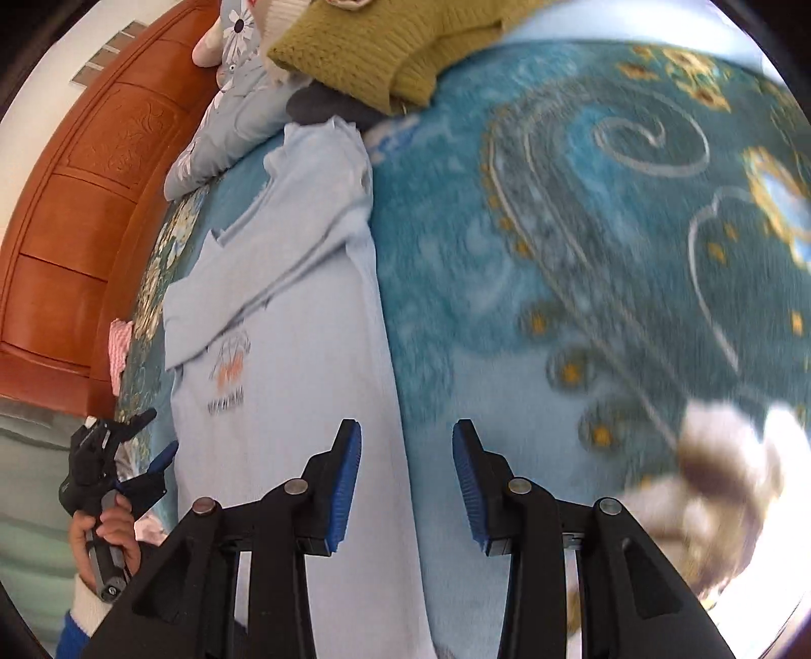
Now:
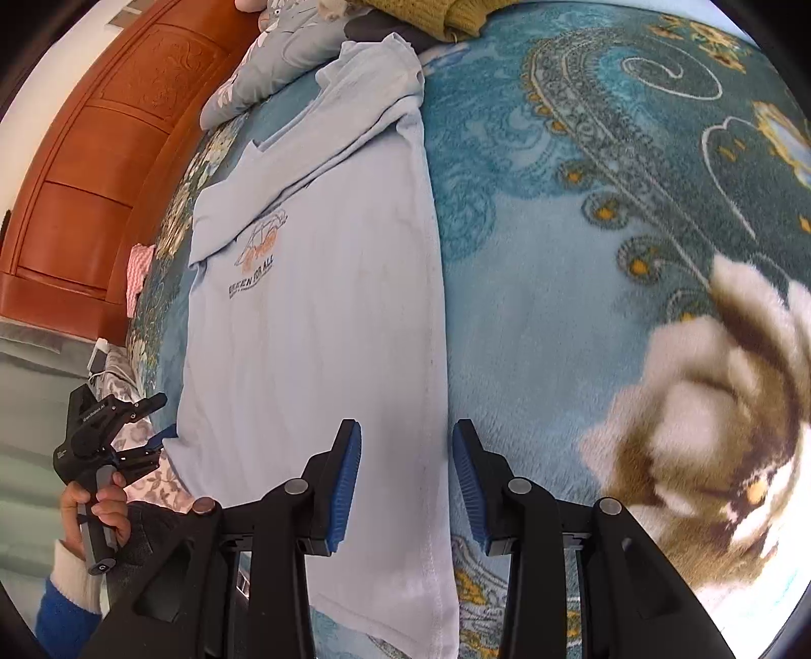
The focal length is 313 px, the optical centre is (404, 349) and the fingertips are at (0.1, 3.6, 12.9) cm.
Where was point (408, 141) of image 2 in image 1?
[359, 270]
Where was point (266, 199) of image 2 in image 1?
[230, 312]
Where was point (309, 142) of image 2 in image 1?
[264, 247]
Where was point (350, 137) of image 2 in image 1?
[302, 251]
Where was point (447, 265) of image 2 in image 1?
[408, 434]
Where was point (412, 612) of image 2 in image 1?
out of view
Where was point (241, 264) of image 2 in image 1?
[215, 380]
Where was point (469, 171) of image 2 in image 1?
[425, 314]
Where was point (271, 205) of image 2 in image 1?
[235, 319]
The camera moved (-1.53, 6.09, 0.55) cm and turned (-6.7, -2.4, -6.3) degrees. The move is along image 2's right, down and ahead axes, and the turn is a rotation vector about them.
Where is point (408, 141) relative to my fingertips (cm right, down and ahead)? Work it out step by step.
In image 1: (359, 270)
Lens distortion: too large to triangulate
Estimated depth: about 16.3 cm
Right of the camera: about 0.3 cm
Down from the camera: about -12.9 cm
Offset = (right, down, depth) - fingertips = (0.3, -12.9, 16.3) - (0.1, 3.6, 12.9) = (0.2, -16.5, 3.4) cm
Would closing now pinch that exact spot? no
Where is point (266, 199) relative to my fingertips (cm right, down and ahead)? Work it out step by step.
In image 1: (230, 312)
Lens distortion: too large to triangulate
Estimated depth: about 24.7 cm
Right of the camera: about -12.8 cm
Down from the camera: about -13.9 cm
Offset = (right, down, depth) - fingertips = (-12.8, -13.9, 24.7) - (0.1, 3.6, 12.9) = (-12.9, -17.5, 11.8) cm
Would closing now pinch that exact spot? no
